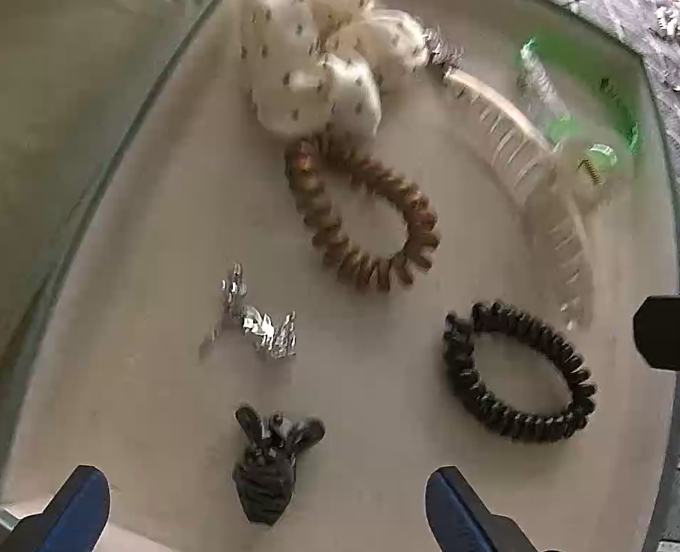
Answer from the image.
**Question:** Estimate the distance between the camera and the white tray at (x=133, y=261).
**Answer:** approx. 0.142 m

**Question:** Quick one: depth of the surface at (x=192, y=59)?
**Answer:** approx. 0.151 m

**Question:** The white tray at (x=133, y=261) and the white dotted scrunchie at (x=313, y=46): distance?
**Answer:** approx. 0.098 m

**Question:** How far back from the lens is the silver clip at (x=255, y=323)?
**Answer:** approx. 0.139 m

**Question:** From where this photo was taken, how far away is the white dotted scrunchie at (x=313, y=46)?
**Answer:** approx. 0.141 m

